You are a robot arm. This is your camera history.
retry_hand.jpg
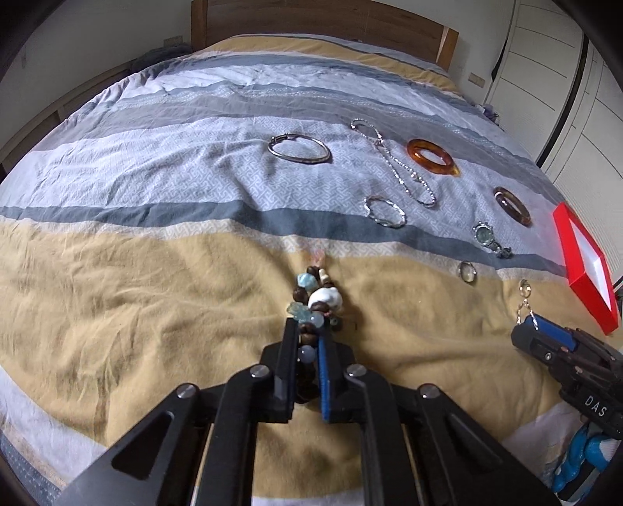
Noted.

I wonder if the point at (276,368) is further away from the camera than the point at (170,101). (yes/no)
no

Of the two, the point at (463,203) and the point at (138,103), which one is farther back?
point at (138,103)

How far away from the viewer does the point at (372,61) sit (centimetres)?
88

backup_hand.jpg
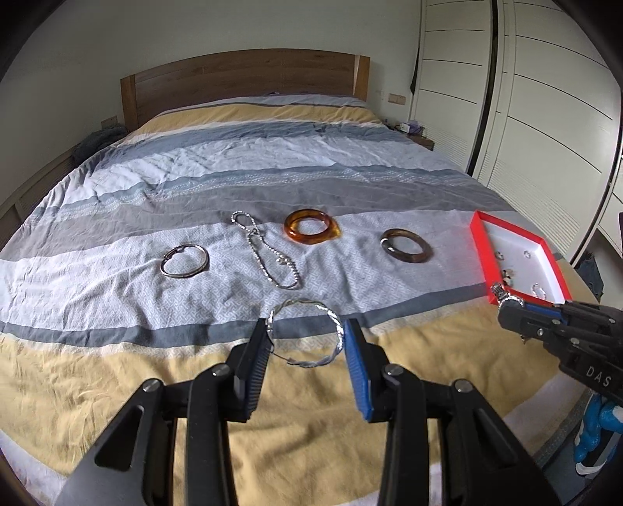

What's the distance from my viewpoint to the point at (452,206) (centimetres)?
44

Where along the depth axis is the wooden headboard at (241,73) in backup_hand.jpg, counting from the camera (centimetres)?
120

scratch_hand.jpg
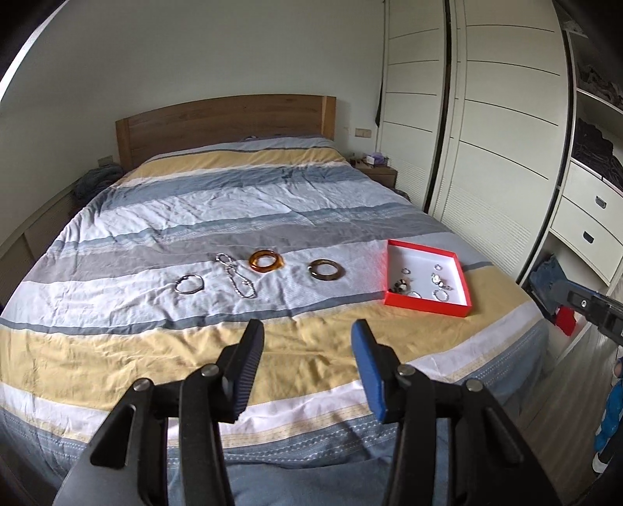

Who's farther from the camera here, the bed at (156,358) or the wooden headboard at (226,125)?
wooden headboard

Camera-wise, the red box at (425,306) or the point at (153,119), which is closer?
red box at (425,306)

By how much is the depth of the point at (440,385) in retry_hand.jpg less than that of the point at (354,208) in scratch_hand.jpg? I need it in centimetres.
78

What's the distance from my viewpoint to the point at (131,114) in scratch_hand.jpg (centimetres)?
124

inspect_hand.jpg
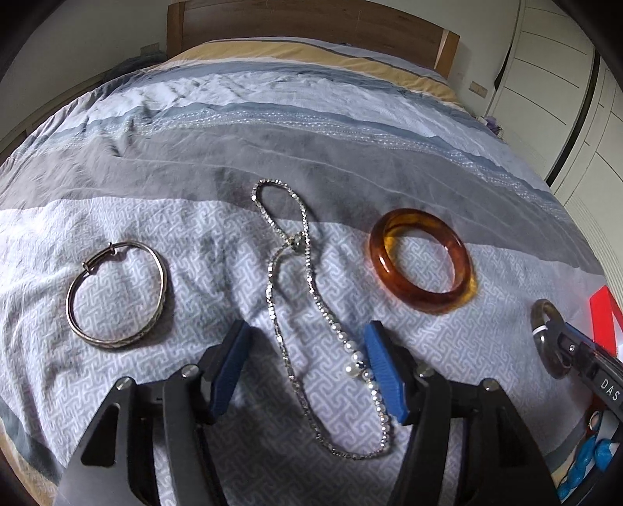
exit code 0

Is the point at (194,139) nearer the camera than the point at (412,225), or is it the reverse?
point at (412,225)

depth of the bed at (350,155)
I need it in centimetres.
21

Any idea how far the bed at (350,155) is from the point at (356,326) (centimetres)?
17

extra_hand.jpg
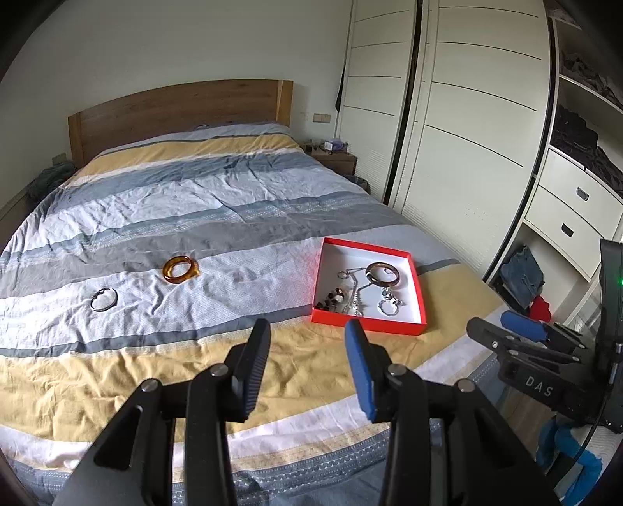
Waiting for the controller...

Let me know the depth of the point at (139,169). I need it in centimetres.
97

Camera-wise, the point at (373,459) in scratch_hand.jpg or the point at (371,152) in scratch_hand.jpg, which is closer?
point at (373,459) in scratch_hand.jpg

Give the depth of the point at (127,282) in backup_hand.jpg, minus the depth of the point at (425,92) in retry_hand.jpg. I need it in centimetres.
-43

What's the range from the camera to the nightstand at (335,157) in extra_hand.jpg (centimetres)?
176

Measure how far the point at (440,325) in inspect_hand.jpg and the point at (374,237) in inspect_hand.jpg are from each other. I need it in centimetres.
7

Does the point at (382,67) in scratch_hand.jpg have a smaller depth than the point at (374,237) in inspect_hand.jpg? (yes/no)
no

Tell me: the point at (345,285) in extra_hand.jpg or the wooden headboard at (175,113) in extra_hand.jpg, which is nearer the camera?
point at (345,285) in extra_hand.jpg

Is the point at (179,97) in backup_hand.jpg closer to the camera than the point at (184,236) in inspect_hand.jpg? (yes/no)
no

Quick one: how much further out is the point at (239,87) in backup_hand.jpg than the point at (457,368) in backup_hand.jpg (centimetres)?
107

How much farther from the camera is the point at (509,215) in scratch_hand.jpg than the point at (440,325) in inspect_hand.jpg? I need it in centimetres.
84

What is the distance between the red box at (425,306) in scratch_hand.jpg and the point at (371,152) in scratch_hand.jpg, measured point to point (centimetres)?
209

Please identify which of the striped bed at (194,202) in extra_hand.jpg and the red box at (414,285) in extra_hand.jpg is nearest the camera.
red box

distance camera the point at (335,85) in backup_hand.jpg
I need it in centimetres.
140

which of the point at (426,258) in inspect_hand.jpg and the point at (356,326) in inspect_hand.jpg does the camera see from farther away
point at (426,258) in inspect_hand.jpg

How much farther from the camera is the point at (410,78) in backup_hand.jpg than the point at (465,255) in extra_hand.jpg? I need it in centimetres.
34

